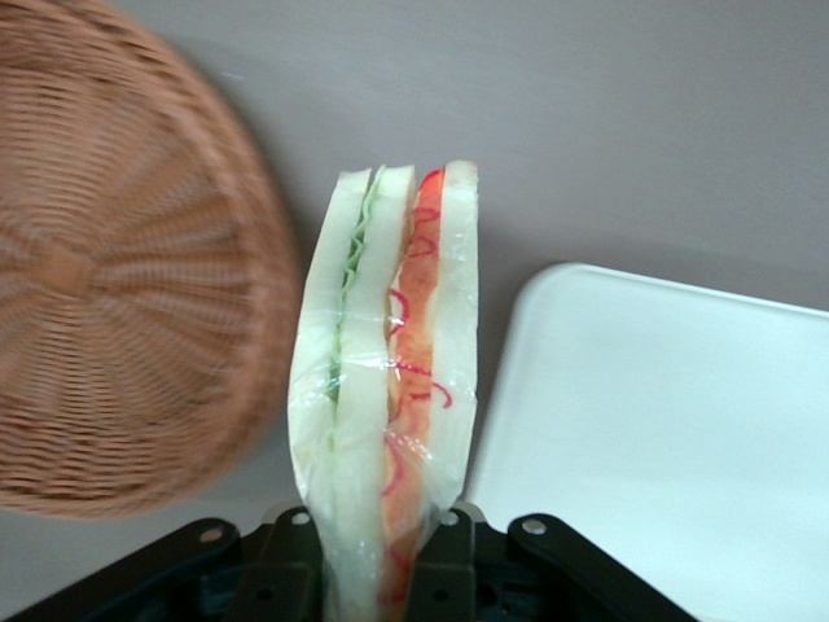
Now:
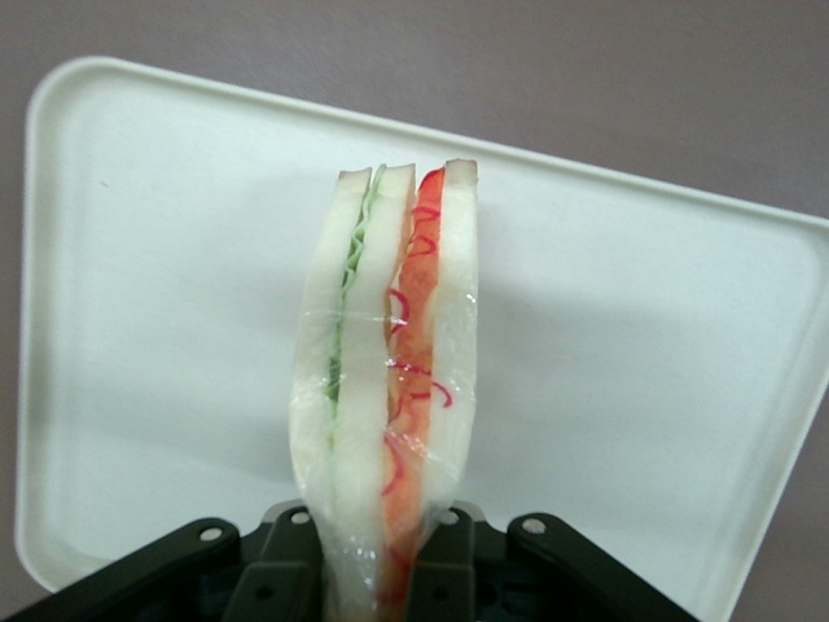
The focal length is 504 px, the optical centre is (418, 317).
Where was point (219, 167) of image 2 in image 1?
[635, 325]
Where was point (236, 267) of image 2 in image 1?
[633, 391]
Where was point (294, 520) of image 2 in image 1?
on the gripper
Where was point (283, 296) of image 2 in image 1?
[663, 409]
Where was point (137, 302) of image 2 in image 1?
[557, 414]
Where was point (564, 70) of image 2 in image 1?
out of view
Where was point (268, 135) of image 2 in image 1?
[675, 303]
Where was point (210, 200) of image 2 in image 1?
[624, 346]
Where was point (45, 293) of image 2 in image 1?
[494, 408]
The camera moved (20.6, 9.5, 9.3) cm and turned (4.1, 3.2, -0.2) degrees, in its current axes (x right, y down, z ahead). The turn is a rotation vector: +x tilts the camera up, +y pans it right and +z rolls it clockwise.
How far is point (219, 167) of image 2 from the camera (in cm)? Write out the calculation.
In image 1: (635, 325)
Lens distortion: small
Without the rotation = (635, 325) rotated by (-4.1, -3.2, 0.2) degrees = (603, 361)
Disparity in x = 603 - 219 = 384 px
Pixels from centre = 603 - 418 = 185 px
Depth = (focal length · move right - pixels from centre · move ahead) / disparity = (504 · 20.6 - 185 · 9.3) / 384 = (10382.4 - 1720.5) / 384 = 8661.9 / 384 = 22.6 cm
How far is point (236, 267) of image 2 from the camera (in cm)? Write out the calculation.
In image 1: (633, 391)
Lens distortion: small
Without the rotation = (633, 391) rotated by (-4.1, -3.2, 0.2) degrees = (603, 427)
Disparity in x = 603 - 236 = 367 px
Pixels from centre = 603 - 418 = 185 px
Depth = (focal length · move right - pixels from centre · move ahead) / disparity = (504 · 20.6 - 185 · 9.3) / 367 = (10382.4 - 1720.5) / 367 = 8661.9 / 367 = 23.6 cm
